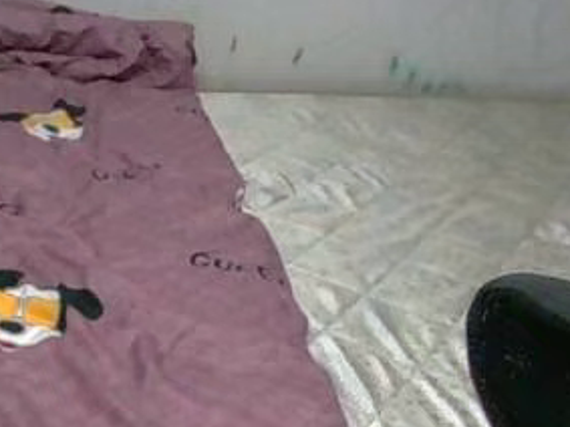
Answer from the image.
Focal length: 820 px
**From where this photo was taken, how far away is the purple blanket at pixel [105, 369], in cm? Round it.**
65 cm.

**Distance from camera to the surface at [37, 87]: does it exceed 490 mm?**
Yes.

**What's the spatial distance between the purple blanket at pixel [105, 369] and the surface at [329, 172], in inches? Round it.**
22 in.

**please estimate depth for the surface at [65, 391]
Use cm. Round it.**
62 cm.

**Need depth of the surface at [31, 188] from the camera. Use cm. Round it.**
90 cm.

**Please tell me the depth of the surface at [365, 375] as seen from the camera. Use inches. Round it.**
29 in.

